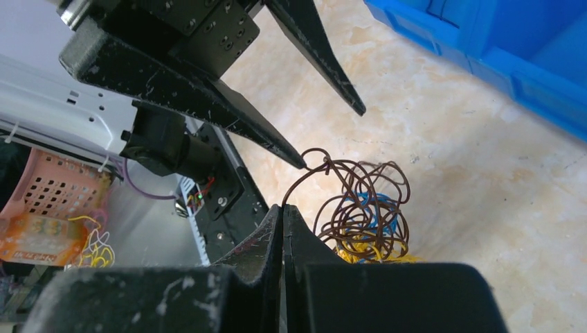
### Camera distance of the point at column 119, row 17?
Options: 58 millimetres | 234 millimetres | 117 millimetres | 29 millimetres
117 millimetres

### Verify: the point at column 320, row 71 has smaller depth from the camera than the point at column 129, row 142.
Options: No | Yes
Yes

### Which of the point at column 571, row 132 or the point at column 463, row 250 is the shorter distance from the camera?
Options: the point at column 463, row 250 | the point at column 571, row 132
the point at column 571, row 132

### From where this photo was taken, how far away is the point at column 30, row 21?
Options: 523 millimetres | 875 millimetres
523 millimetres

